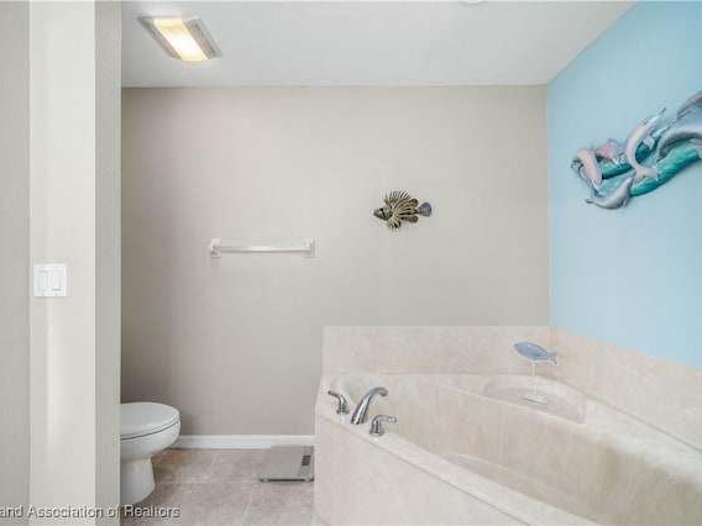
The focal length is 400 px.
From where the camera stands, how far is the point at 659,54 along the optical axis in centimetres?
165

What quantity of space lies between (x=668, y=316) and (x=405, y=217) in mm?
1422

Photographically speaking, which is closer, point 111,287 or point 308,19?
point 111,287

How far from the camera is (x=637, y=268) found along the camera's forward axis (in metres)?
1.79

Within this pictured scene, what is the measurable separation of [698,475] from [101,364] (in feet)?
6.89

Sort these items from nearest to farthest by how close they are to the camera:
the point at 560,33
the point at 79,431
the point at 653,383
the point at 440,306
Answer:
1. the point at 79,431
2. the point at 653,383
3. the point at 560,33
4. the point at 440,306

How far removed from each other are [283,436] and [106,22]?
237cm

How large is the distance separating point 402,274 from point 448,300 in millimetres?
341

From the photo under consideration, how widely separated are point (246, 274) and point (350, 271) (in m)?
0.68

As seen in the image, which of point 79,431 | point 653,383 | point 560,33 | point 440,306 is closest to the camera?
point 79,431

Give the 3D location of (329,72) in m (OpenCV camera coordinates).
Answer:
(-0.13, -1.16, 2.43)

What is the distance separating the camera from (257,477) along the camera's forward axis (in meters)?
2.23

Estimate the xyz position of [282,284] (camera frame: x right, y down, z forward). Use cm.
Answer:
(-45, 14, 262)

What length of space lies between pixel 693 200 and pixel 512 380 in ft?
4.35

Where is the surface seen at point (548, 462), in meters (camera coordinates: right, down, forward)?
(0.92, 0.93, 1.86)

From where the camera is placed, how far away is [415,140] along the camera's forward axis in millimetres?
2609

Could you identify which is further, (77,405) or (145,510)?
(145,510)

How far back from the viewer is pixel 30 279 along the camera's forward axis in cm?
139

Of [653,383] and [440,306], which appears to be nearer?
[653,383]

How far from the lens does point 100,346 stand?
4.65 feet

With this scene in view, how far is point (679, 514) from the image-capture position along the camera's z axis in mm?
1372

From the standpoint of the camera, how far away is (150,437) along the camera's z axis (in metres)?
1.89

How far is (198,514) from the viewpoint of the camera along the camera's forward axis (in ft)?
6.24
